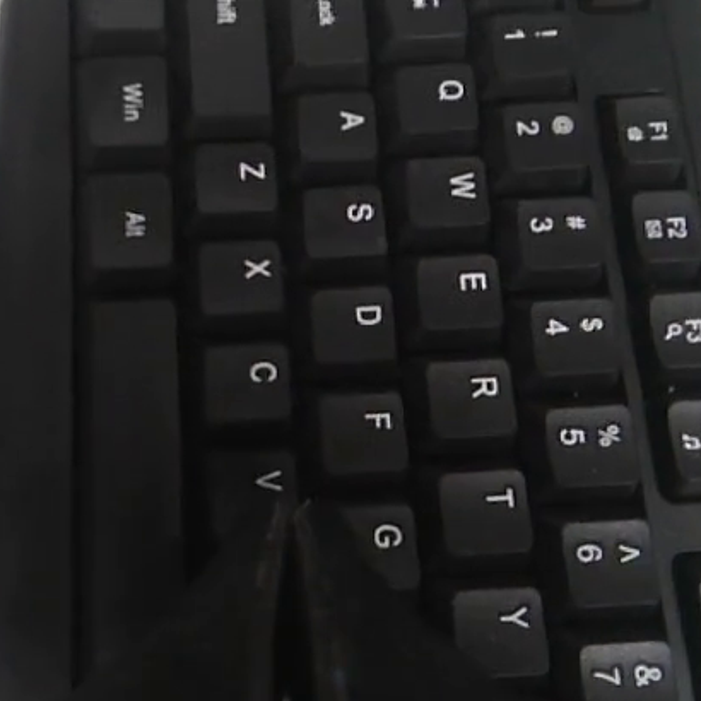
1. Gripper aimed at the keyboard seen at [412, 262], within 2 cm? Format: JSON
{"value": false}
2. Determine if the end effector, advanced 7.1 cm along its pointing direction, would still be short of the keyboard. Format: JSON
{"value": false}
